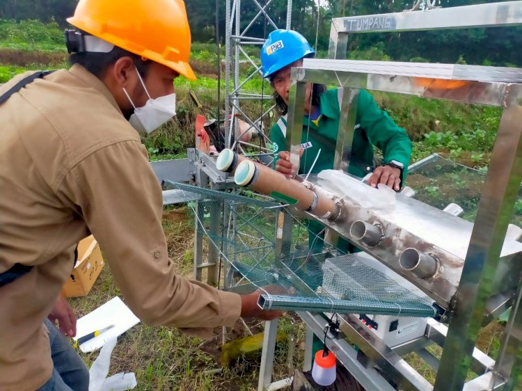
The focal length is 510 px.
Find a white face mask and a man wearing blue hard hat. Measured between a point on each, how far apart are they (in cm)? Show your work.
White face mask: at (152, 110), depth ≈ 129.0 cm
Man wearing blue hard hat: at (328, 127), depth ≈ 197.2 cm
Offset in the image plane ≈ 53.4 cm
Depth offset = 197.2 − 129.0 = 68.2 cm
Total distance = √(offset in the image plane² + depth offset²) = √(53.4² + 68.2²) = 86.6 cm
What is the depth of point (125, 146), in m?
1.106
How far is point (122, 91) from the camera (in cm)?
121.9
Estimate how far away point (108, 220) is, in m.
1.103
